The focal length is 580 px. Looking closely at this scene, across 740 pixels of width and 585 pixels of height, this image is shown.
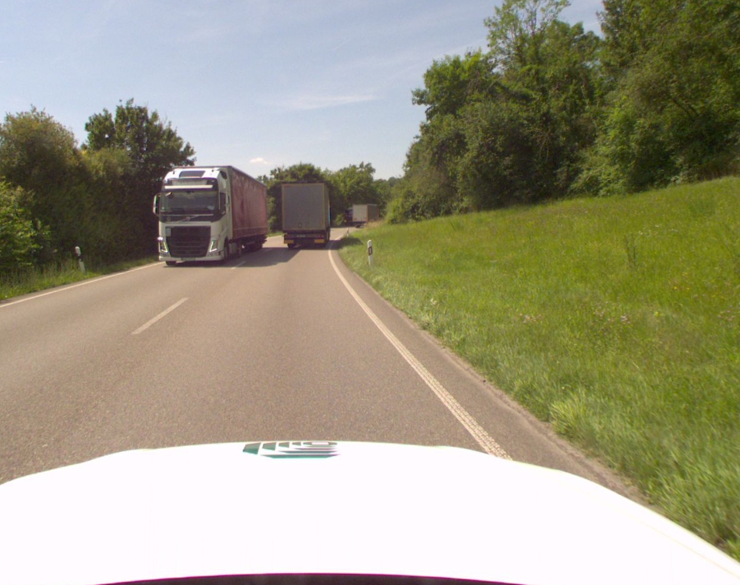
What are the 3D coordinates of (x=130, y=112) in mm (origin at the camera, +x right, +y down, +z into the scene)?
(-13059, -9598, 29051)

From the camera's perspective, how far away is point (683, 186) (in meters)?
24.8

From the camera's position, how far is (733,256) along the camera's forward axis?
29.7 ft

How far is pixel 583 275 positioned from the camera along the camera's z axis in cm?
1099

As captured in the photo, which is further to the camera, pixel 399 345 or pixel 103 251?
pixel 103 251

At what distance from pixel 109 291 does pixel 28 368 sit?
785 cm

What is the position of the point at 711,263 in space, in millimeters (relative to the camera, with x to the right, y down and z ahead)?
(4908, -485, 9410)

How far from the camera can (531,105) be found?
121 ft

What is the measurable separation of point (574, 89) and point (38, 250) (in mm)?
33748

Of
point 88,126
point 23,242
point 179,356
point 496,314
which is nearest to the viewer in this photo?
point 179,356

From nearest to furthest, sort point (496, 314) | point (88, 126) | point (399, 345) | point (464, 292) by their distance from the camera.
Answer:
point (399, 345)
point (496, 314)
point (464, 292)
point (88, 126)

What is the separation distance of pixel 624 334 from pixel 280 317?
16.1 ft

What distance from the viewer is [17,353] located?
6.74 meters

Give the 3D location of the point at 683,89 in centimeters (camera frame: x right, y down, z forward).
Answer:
(1311, -866, 2621)

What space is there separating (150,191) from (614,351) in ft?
98.5

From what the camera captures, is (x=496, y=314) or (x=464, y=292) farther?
(x=464, y=292)

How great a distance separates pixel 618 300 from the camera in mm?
9052

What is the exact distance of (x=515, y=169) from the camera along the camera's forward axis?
131 ft

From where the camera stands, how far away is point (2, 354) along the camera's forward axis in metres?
6.64

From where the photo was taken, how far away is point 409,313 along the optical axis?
9.77 meters

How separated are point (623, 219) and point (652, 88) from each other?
42.1ft

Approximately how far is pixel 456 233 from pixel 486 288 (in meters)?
15.9

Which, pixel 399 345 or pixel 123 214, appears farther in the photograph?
pixel 123 214
